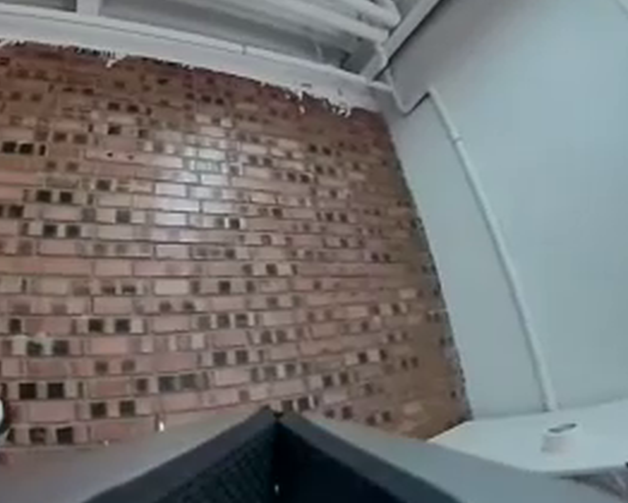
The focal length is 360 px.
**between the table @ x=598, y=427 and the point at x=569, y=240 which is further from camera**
point at x=569, y=240

